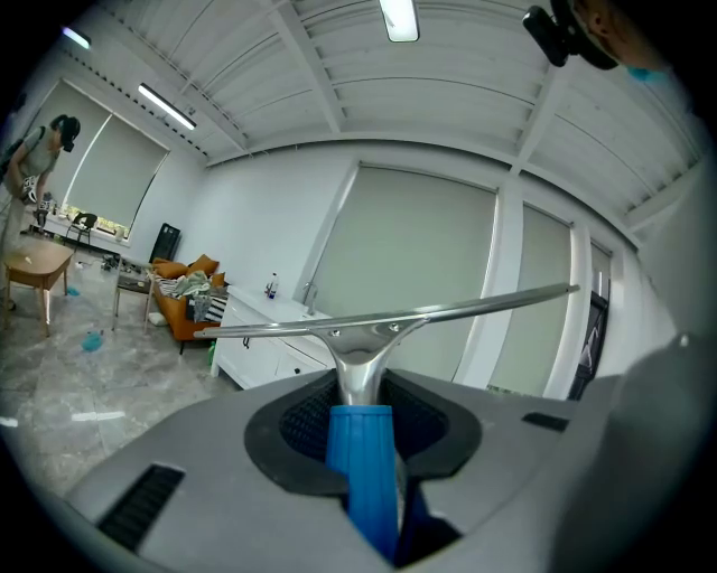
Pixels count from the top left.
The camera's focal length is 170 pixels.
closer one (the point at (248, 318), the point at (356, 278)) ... The point at (248, 318).
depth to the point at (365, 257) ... 1.60 meters.
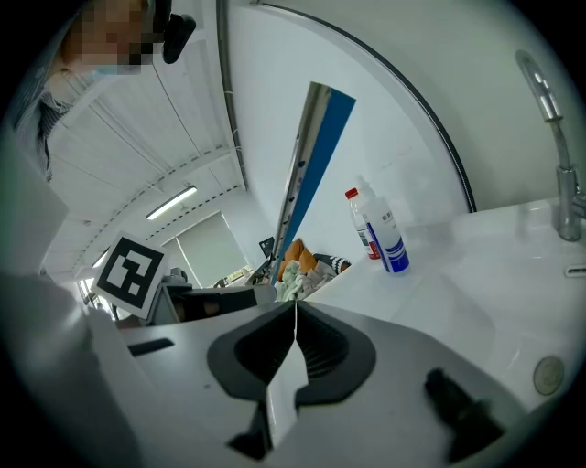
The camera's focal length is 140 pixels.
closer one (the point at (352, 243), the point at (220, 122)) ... The point at (352, 243).
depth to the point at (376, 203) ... 0.25 meters.
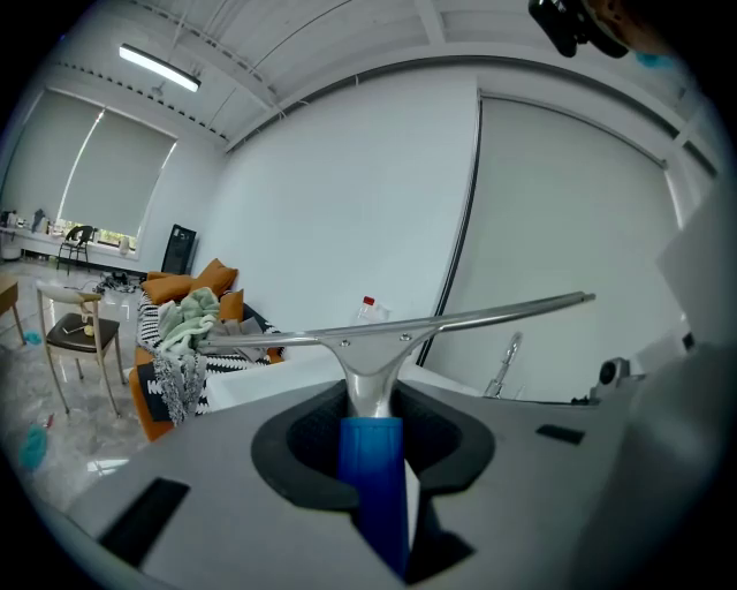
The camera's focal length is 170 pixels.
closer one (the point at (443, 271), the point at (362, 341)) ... The point at (362, 341).
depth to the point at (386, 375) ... 0.09 meters.
